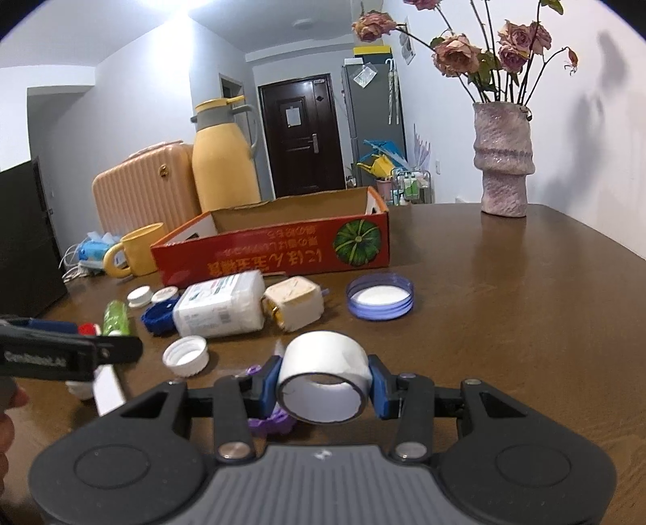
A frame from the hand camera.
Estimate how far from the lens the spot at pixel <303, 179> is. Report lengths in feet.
~15.3 ft
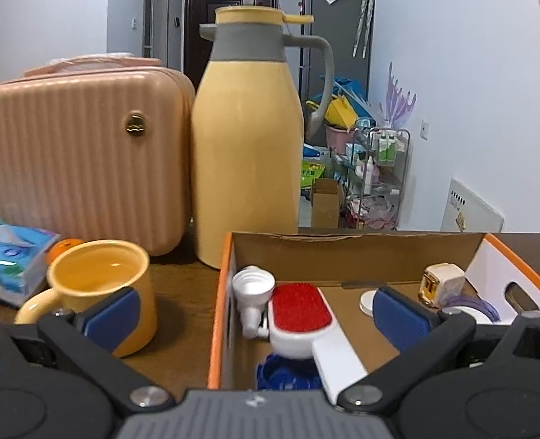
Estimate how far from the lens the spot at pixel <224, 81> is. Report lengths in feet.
~1.3 ft
